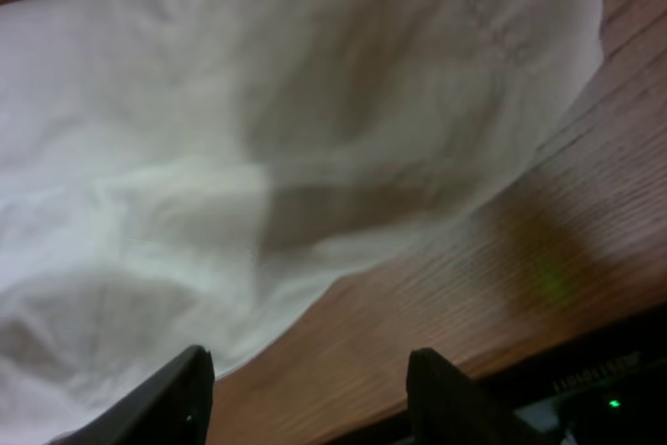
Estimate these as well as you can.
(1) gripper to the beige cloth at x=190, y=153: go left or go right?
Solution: Left
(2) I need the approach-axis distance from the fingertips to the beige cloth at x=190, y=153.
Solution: Approx. 9.8 cm
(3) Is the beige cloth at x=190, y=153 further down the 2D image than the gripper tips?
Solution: No
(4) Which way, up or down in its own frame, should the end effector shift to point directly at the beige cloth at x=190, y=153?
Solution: Up
